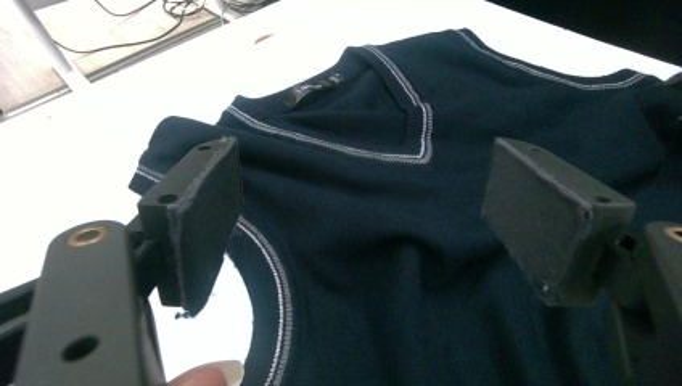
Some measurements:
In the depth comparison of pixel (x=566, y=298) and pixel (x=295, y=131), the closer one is pixel (x=566, y=298).
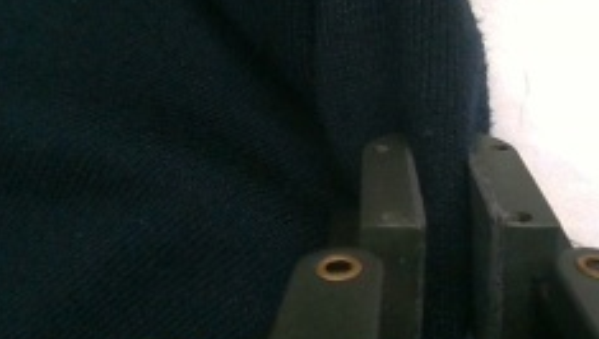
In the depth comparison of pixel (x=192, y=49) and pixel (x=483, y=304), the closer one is pixel (x=483, y=304).
